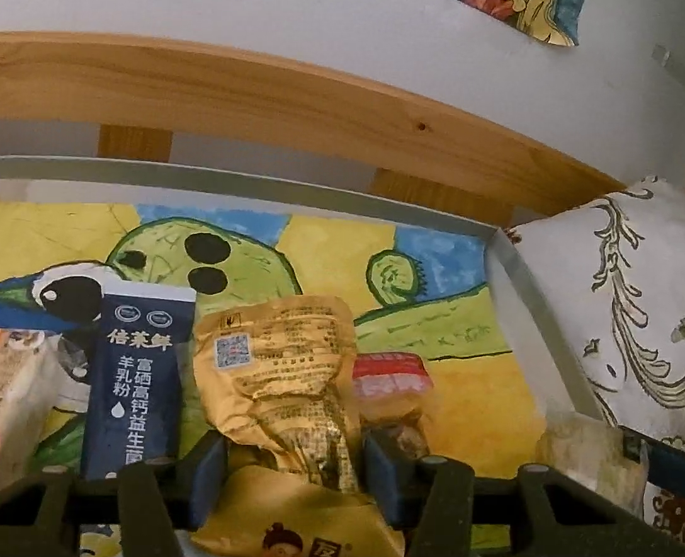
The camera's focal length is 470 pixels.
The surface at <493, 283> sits 29.7 cm from the camera.
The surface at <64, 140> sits 23.8 cm from the camera.
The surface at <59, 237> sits 21.9 cm from the camera.
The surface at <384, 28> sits 32.4 cm from the camera.
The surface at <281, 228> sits 26.9 cm from the camera.
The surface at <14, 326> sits 17.5 cm from the camera.
